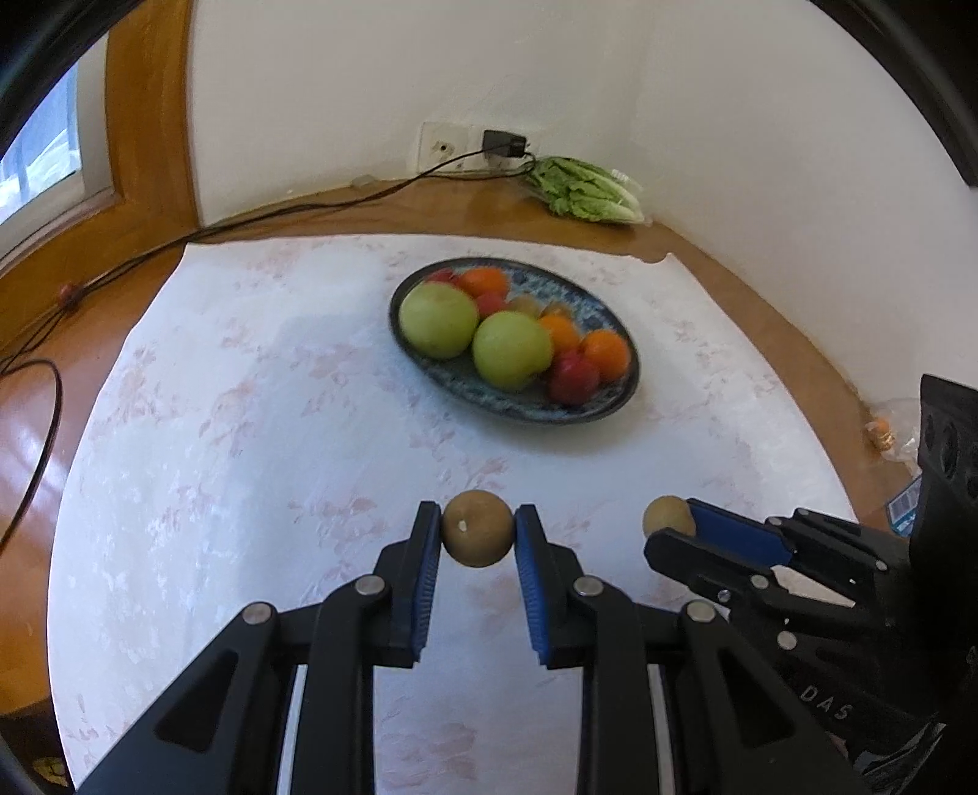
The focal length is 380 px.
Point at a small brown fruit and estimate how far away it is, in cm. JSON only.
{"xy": [477, 528], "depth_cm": 11.1}
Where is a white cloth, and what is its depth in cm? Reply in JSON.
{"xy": [245, 398], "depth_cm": 19.0}
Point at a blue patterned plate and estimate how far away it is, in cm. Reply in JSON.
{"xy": [602, 407], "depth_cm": 21.7}
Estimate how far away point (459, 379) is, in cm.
22.2
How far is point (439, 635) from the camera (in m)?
0.138
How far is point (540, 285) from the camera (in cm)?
30.2
